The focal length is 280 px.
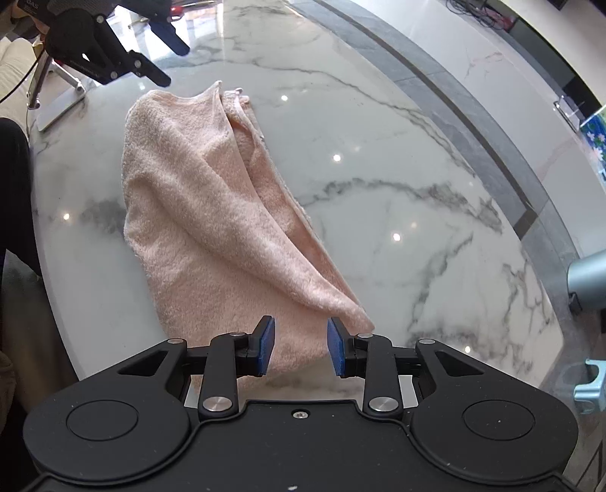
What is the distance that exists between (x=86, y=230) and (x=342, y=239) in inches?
11.66

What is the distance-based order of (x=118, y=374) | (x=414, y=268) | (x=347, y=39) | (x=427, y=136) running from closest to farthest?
(x=118, y=374)
(x=414, y=268)
(x=427, y=136)
(x=347, y=39)

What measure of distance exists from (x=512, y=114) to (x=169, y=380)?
4.663ft

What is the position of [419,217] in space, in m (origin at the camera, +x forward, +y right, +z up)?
(0.313, 0.139, 0.044)

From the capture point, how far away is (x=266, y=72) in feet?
1.155

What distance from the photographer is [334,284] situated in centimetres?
24.1

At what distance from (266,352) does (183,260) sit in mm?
163

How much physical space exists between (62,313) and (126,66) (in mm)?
267

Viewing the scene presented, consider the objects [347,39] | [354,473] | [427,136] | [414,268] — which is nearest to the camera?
[354,473]

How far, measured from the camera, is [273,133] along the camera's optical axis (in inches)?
12.60

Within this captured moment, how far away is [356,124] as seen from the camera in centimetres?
34.0

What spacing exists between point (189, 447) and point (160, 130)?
279 mm

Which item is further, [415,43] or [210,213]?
[415,43]

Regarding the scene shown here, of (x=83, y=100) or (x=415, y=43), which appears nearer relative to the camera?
(x=83, y=100)

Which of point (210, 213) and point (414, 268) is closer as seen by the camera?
point (210, 213)

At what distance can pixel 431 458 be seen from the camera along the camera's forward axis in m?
0.038

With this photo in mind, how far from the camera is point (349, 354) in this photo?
9.3 centimetres

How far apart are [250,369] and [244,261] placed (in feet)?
0.457

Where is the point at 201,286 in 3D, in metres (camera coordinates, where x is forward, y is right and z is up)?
(0.232, -0.086, -0.028)

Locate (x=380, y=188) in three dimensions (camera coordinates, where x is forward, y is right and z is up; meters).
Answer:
(0.316, 0.091, 0.076)

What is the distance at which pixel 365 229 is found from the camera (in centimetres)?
29.9

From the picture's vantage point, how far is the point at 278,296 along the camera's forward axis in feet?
0.749

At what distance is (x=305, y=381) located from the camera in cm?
25.0
